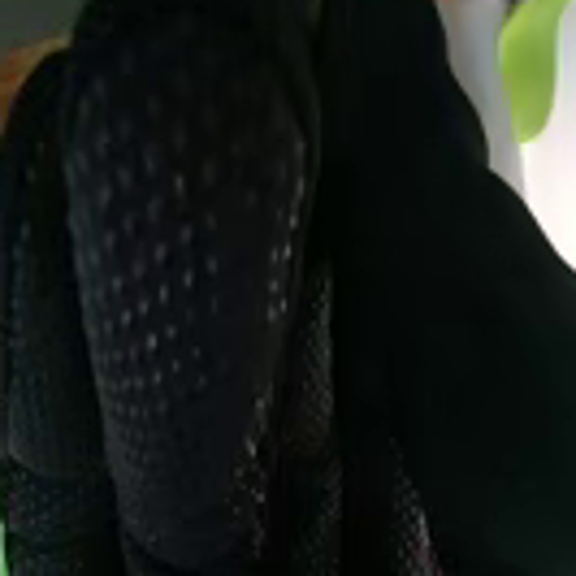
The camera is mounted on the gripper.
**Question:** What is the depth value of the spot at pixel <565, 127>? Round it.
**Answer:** 277 cm.

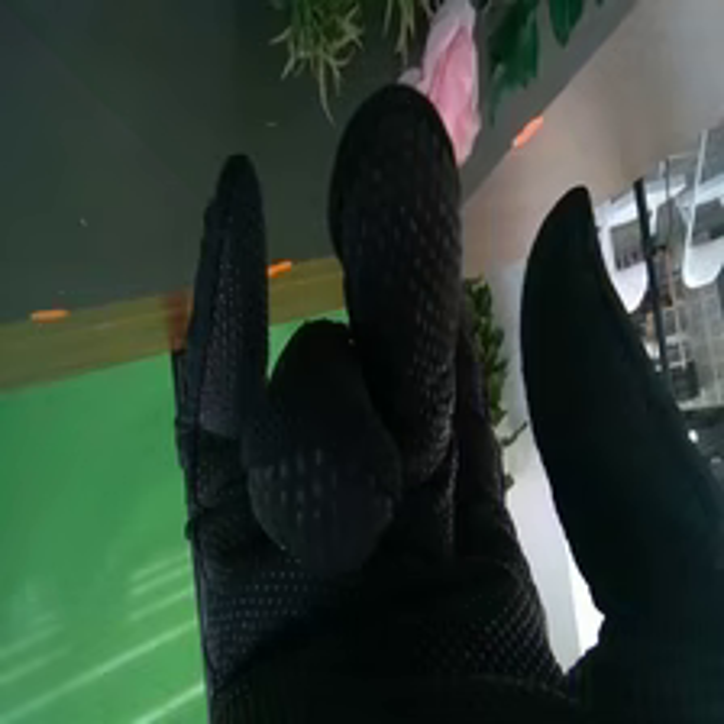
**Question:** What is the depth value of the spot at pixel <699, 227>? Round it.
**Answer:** 232 cm.

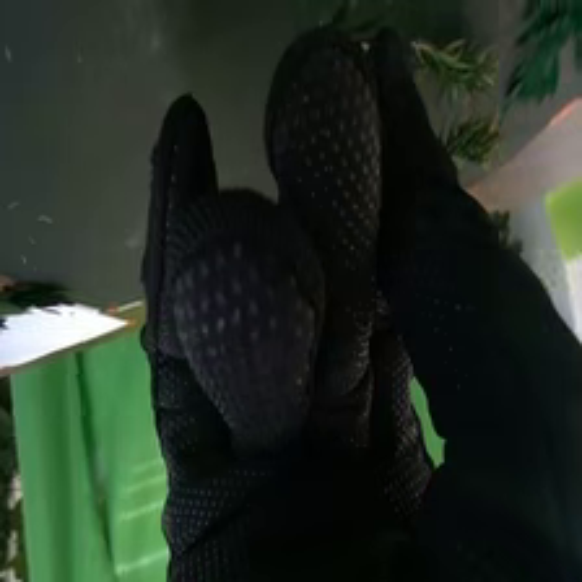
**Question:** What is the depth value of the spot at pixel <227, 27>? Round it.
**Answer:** 11 cm.

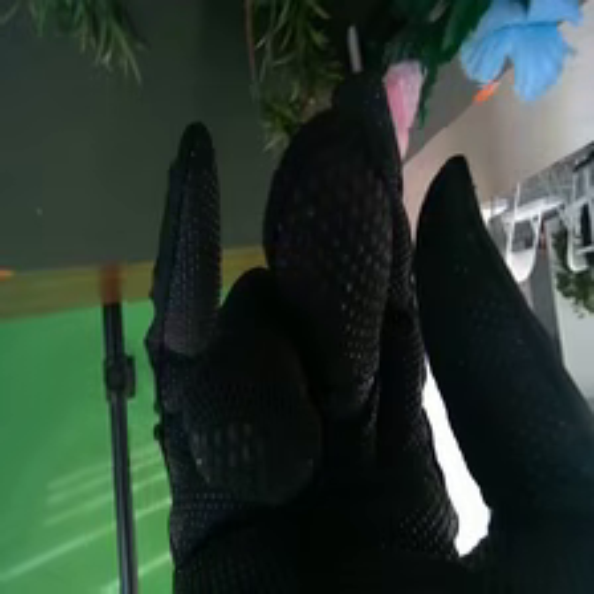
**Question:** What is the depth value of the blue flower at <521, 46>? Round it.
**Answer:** 12 cm.

